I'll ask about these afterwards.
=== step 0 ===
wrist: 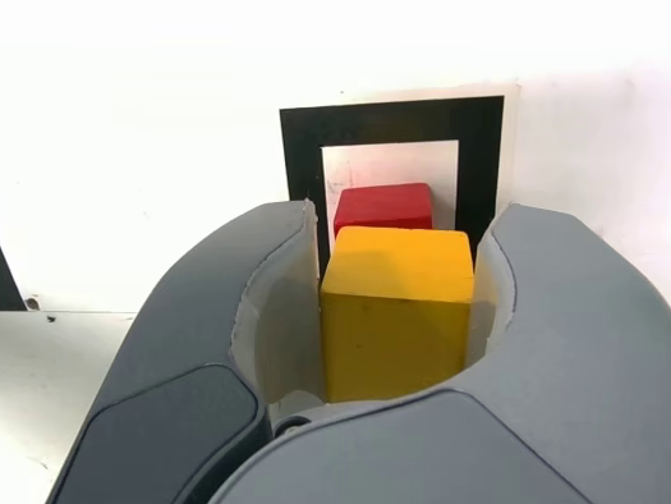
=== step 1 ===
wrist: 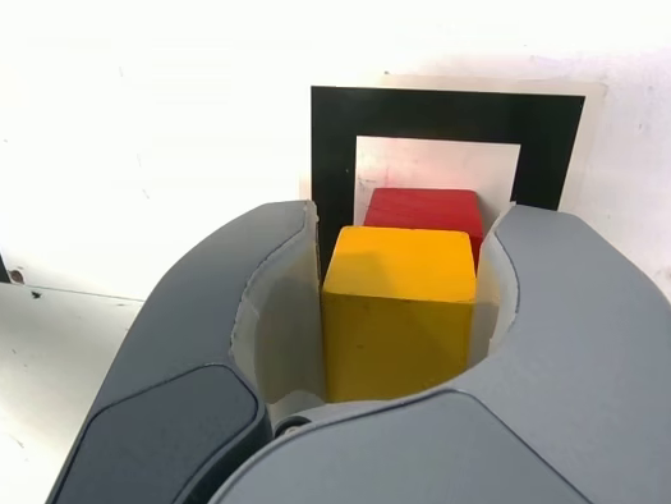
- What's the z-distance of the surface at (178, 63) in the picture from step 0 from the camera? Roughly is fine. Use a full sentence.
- The depth at the surface at (178, 63) in the picture from step 0 is 22 cm.
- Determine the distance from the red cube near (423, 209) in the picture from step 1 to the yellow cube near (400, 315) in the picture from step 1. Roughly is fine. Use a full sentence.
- Measured point to point, the red cube near (423, 209) in the picture from step 1 and the yellow cube near (400, 315) in the picture from step 1 are 7 cm apart.
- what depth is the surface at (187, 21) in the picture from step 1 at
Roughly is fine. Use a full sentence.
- The depth at the surface at (187, 21) in the picture from step 1 is 19 cm.
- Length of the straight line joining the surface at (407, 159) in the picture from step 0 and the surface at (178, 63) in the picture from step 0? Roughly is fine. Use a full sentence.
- Taking depth into account, the surface at (407, 159) in the picture from step 0 and the surface at (178, 63) in the picture from step 0 are 11 cm apart.
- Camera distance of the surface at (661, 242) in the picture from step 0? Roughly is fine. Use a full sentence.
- The depth at the surface at (661, 242) in the picture from step 0 is 24 cm.
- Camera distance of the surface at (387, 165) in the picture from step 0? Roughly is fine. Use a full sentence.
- The depth at the surface at (387, 165) in the picture from step 0 is 23 cm.
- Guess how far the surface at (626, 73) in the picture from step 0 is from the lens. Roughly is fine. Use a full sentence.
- From the lens, the surface at (626, 73) in the picture from step 0 is about 21 cm away.
